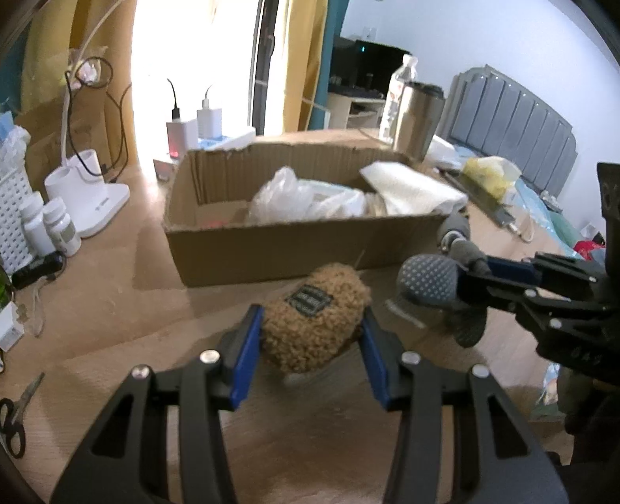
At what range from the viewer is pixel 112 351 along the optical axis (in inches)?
4.82

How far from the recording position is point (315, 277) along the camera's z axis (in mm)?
124

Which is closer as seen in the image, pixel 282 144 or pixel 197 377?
pixel 197 377

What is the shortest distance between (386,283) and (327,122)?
4.075 ft

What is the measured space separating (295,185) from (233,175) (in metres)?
0.093

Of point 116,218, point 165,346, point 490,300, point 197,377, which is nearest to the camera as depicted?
point 197,377

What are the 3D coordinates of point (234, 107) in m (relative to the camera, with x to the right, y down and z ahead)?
(-0.431, -0.827, 1.159)

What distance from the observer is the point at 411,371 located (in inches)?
2.71

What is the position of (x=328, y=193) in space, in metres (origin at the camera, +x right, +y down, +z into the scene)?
(0.017, -0.052, 0.211)

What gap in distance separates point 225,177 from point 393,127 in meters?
0.393

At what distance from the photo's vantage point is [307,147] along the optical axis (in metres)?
0.238

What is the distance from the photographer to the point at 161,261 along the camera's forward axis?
191mm

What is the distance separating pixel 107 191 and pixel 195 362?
0.309 metres

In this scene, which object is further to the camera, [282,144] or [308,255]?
[282,144]

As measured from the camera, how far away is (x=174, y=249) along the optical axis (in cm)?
13.7

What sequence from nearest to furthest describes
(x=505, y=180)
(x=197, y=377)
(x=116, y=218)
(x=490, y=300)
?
(x=197, y=377)
(x=490, y=300)
(x=116, y=218)
(x=505, y=180)

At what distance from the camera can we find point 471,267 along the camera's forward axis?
0.126 meters

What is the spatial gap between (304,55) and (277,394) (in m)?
1.075

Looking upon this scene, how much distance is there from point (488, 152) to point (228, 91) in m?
2.146

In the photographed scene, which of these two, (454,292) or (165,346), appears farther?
(165,346)

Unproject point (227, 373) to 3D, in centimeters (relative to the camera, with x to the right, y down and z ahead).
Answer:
(-2.8, 4.1, 7.1)

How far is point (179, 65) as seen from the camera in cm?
78.8

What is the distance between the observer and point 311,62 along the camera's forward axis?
0.812 meters
